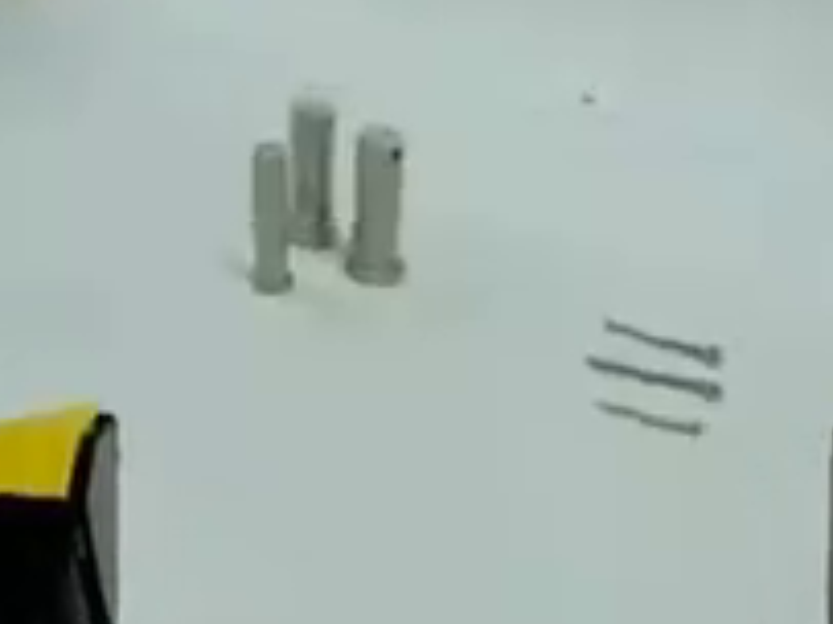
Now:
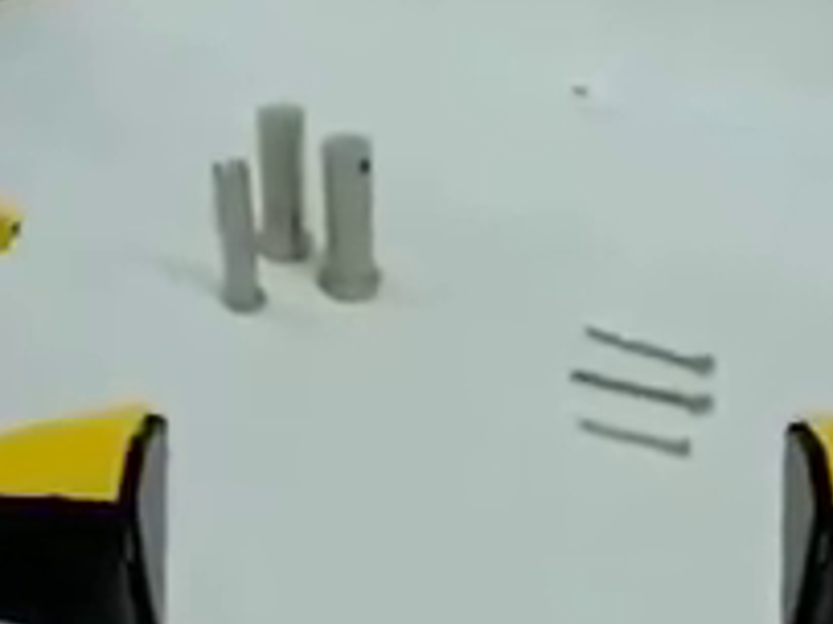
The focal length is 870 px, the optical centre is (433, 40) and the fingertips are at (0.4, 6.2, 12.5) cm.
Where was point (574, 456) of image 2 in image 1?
[593, 444]
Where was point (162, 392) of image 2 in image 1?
[172, 375]
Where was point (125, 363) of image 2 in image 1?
[150, 342]
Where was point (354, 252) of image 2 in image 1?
[381, 241]
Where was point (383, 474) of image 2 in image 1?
[415, 445]
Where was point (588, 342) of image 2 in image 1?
[606, 333]
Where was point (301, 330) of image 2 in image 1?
[329, 314]
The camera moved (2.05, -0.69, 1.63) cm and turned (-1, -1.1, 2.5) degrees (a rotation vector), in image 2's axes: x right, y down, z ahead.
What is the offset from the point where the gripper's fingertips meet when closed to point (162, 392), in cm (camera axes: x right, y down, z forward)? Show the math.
Match in image 1: (172, 375)
Lens distortion: too large to triangulate
Estimated depth ≈ 27.9 cm
Right of the camera ≈ -9.6 cm
Down from the camera ≈ 12.4 cm
Offset = (right, down, depth) - fingertips = (-9.6, 12.4, 27.9) - (0.4, 6.2, 12.5) = (-10.0, 6.2, 15.4) cm
Would closing now pinch that exact spot? no
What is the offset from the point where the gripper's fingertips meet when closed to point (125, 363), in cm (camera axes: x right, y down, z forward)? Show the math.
Match in image 1: (150, 342)
Lens distortion: too large to triangulate
Estimated depth ≈ 29.0 cm
Right of the camera ≈ -11.3 cm
Down from the camera ≈ 11.9 cm
Offset = (right, down, depth) - fingertips = (-11.3, 11.9, 29.0) - (0.4, 6.2, 12.5) = (-11.7, 5.7, 16.5) cm
Would closing now pinch that exact spot? no
